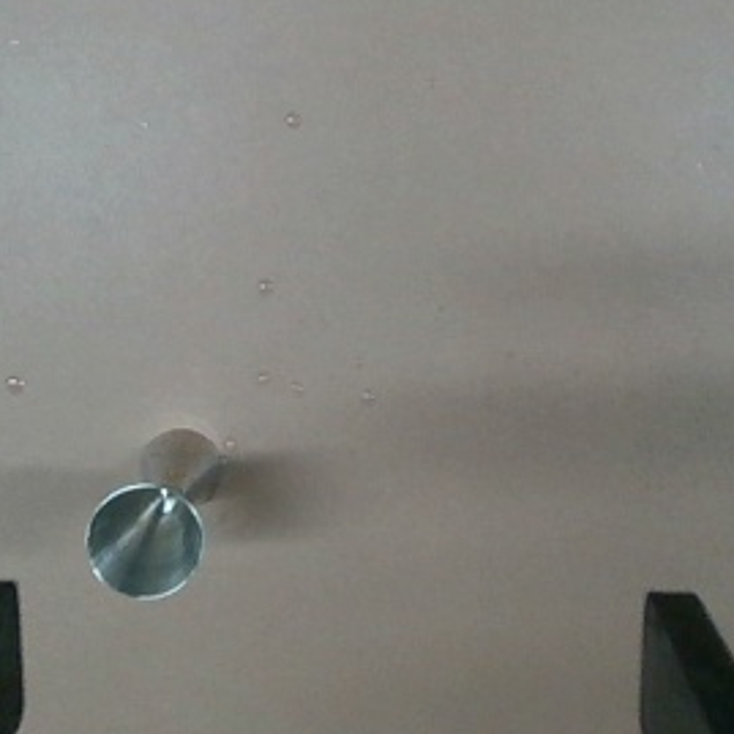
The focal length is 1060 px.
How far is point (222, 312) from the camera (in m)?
0.543
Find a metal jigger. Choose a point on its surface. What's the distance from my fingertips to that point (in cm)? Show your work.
Where the fingertips would meet: pixel (332, 643), depth ~ 16.4 cm
Metal jigger: pixel (145, 533), depth ~ 43.4 cm
Forward = object depth - fingertip depth = 43.4 - 16.4 = 27.0 cm
Right of the fingertips ~ -9.4 cm
Down from the fingertips ~ 5.7 cm
Total distance = sqrt(forward**2 + right**2 + down**2) = sqrt(27.0**2 + (-9.4)**2 + 5.7**2) = 29.2 cm
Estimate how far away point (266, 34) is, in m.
0.538
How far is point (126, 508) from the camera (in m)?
0.434
